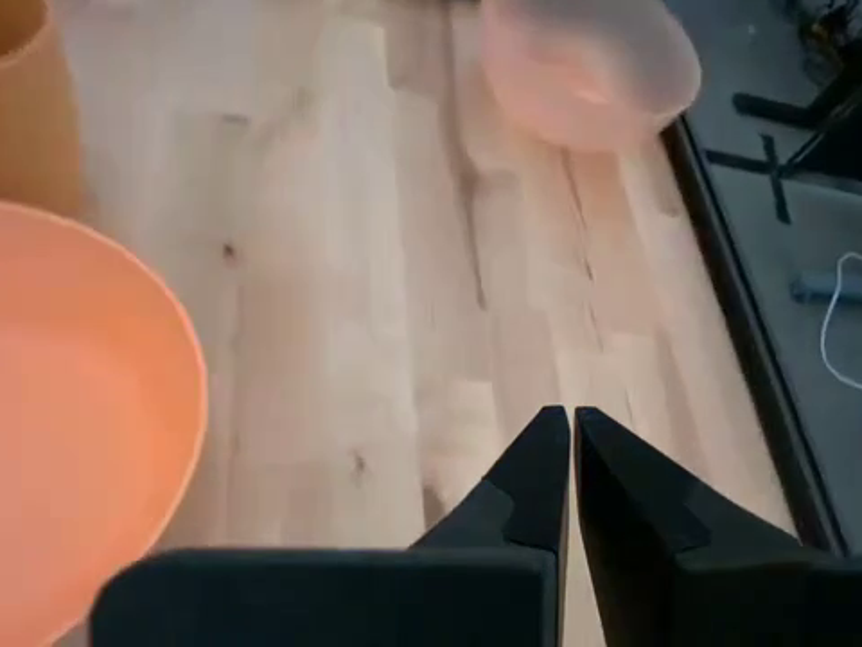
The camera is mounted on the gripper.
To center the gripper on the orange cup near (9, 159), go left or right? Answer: left
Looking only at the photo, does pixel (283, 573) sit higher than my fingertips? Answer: no
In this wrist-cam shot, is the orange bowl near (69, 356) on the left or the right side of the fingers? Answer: left
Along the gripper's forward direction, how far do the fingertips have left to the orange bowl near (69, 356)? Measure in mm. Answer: around 133 millimetres
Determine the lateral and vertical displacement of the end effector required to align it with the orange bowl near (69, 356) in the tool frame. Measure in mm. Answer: 204 millimetres left / 43 millimetres down
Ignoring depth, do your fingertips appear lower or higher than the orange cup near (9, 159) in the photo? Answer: lower
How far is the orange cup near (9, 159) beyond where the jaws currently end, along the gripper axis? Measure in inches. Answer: around 6 inches
